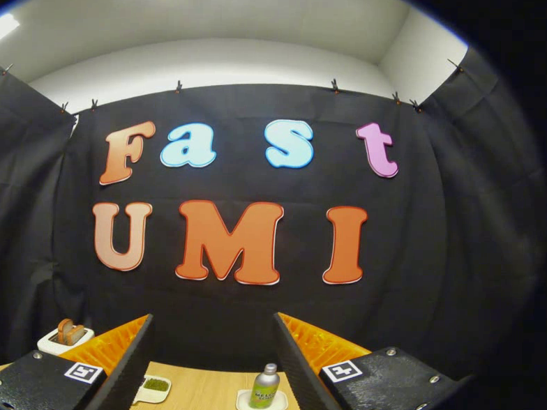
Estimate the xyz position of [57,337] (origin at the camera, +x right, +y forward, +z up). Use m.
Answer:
(-0.520, 0.277, -0.386)

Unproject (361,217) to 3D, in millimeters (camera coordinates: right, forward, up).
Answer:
(313, 763, -45)

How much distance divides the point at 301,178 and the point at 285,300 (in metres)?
0.473

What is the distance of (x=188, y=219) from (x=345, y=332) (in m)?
0.730

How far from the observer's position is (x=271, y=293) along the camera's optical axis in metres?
0.695

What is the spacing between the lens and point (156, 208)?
2.442ft

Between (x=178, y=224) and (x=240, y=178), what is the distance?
28.3cm

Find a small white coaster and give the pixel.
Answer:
(279,408)

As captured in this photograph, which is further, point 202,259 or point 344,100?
point 344,100

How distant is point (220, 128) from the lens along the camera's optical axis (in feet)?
2.706

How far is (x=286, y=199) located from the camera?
0.768 metres

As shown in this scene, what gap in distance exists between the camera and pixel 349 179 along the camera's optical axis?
2.601 feet

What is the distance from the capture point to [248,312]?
0.676 meters

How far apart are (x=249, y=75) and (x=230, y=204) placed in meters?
0.915

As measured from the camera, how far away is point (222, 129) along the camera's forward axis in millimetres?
824

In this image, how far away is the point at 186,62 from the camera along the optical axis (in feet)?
3.599

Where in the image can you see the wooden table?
(203, 409)

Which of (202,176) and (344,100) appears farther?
(344,100)

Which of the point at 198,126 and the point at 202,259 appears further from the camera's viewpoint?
the point at 198,126
